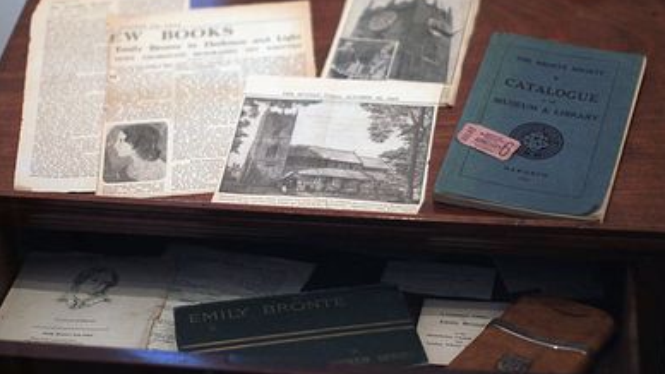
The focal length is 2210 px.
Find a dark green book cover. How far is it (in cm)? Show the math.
Position in the image: (305, 328)
Edges: (175, 326), (413, 328)
Span in pixels = √((413 − 175)² + (328 − 326)²) = 238 px
True span ≈ 18.9 cm
Depth = focal length × true span / span in pixels = 2210 × 18.9 / 238 = 175.5 cm
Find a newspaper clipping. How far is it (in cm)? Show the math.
Position in the image: (331, 144)
Edges: (230, 151), (432, 138)
Span in pixels = √((432 − 230)² + (151 − 138)²) = 202 px
True span ≈ 16.4 cm
Depth = focal length × true span / span in pixels = 2210 × 16.4 / 202 = 179.4 cm
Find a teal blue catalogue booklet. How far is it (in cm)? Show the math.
Position in the image: (542, 129)
Edges: (451, 203), (636, 54)
Span in pixels = √((636 − 451)² + (203 − 54)²) = 238 px
True span ≈ 19.2 cm
Depth = focal length × true span / span in pixels = 2210 × 19.2 / 238 = 178.3 cm
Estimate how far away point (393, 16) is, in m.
1.91
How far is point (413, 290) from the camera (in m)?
1.83
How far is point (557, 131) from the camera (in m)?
1.78
